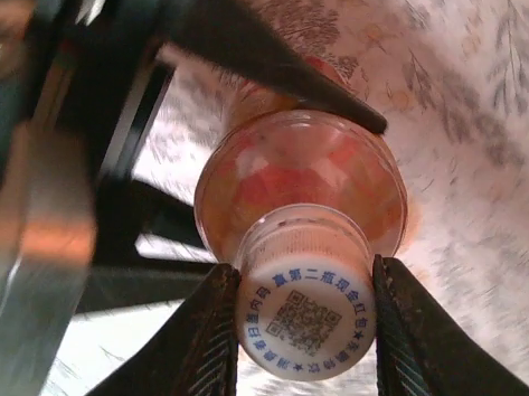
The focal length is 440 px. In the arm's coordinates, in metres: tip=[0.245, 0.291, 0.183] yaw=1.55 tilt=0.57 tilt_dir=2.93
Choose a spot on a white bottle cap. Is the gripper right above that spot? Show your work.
White bottle cap: at (304, 313)
Where the gripper would land: (266, 215)
Gap right in the image ≈ -0.004 m
Gap up in the image ≈ 0.002 m
Image right, in the arm's axes = (cos(yaw), sin(yaw)) = (cos(1.55), sin(1.55)) = (0.021, 1.000)
Image up, in the arm's axes = (-sin(yaw), cos(yaw)) = (-1.000, 0.021)
Move = gap right × image right + gap up × image up = -0.004 × (0.021, 1.000) + 0.002 × (-1.000, 0.021) = (-0.002, -0.004) m
Goal = tip + move = (0.245, 0.291) + (-0.002, -0.004) = (0.243, 0.287) m
Length of the move = √((-0.002)² + (-0.004)²) = 0.004 m
Lined up (within 0.02 m)? 0.004 < 0.02, so yes
